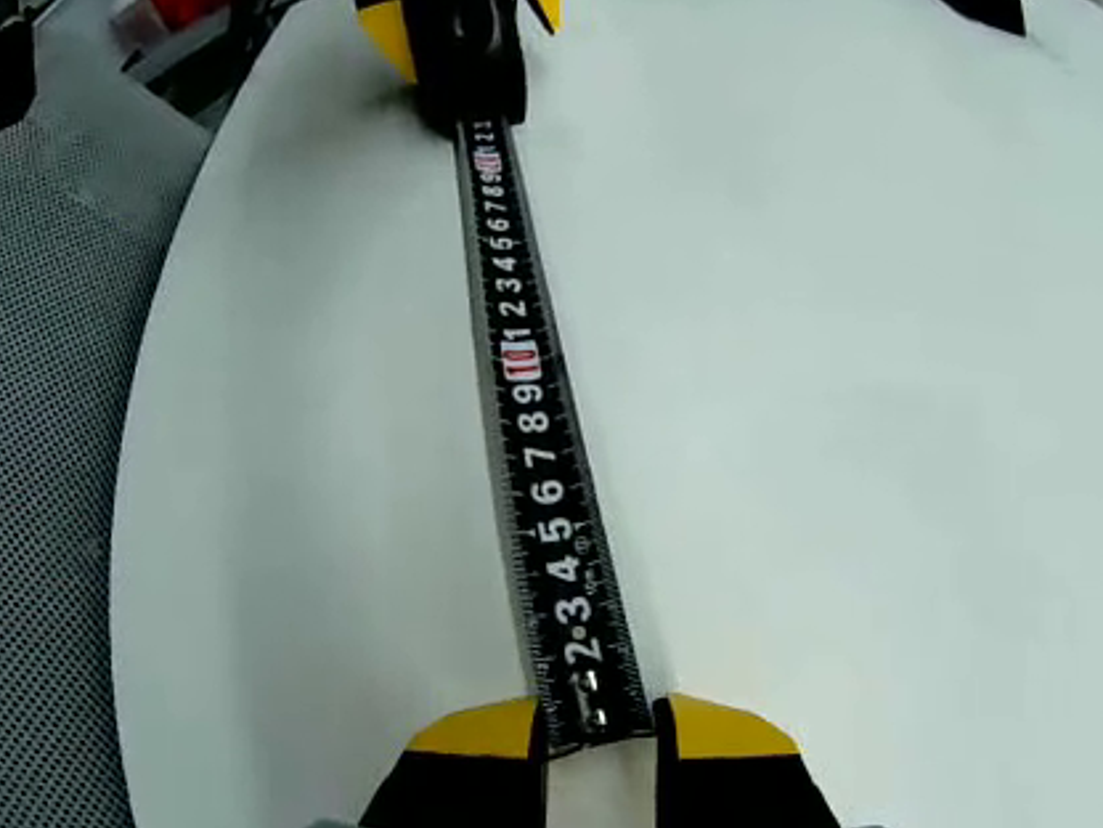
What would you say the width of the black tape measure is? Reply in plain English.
Around 0.024m, I'd say.
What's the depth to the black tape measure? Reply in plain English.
Estimated at 0.127m.
